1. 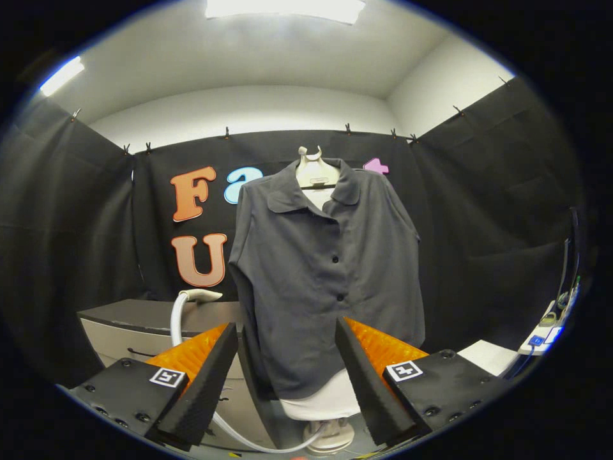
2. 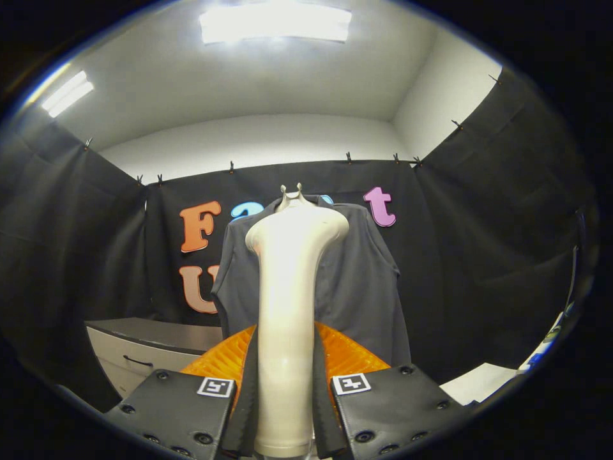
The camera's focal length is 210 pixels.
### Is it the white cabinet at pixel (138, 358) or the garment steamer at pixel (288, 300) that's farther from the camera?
the white cabinet

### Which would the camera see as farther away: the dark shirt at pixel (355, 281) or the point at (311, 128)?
the point at (311, 128)

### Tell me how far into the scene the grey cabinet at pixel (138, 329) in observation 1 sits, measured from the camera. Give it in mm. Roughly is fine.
around 334 mm

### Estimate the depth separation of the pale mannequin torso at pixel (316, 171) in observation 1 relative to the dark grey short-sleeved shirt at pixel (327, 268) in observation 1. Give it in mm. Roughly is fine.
around 90 mm

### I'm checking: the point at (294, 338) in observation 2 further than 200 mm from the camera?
no

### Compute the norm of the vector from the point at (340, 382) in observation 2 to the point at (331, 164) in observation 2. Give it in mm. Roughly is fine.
around 1463 mm

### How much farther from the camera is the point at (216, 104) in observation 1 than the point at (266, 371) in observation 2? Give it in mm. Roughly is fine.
1639 mm

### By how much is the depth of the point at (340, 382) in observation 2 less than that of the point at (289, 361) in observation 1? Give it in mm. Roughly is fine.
315 mm

